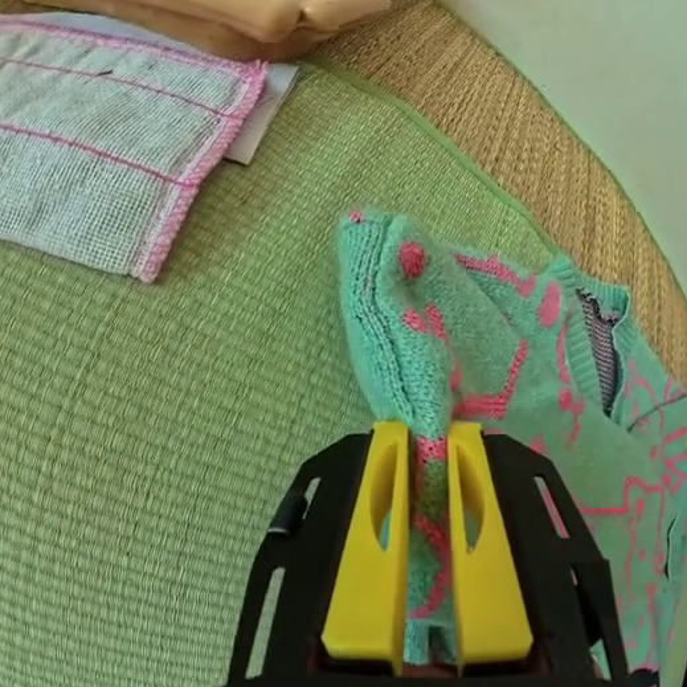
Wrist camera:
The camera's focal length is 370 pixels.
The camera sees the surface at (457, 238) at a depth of 27.8 centimeters.
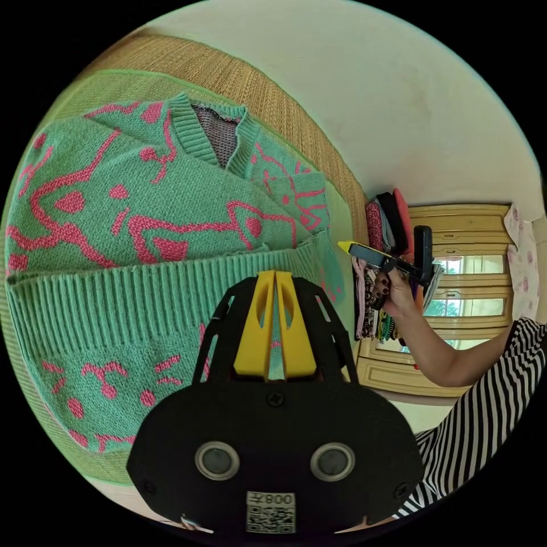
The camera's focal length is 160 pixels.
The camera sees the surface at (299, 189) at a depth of 33.4 centimeters.
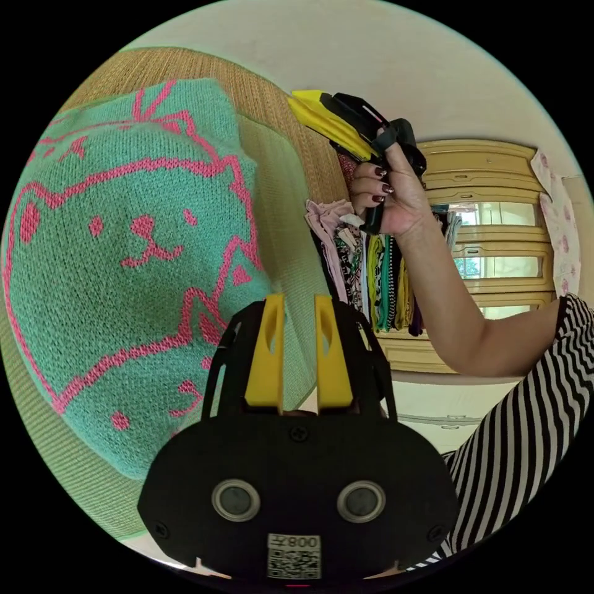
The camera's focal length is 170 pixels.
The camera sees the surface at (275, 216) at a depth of 36.5 centimeters.
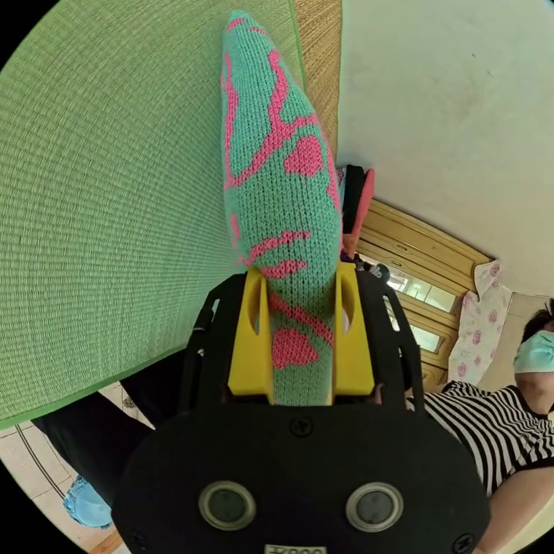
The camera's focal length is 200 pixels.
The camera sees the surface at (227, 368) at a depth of 7.1 centimeters.
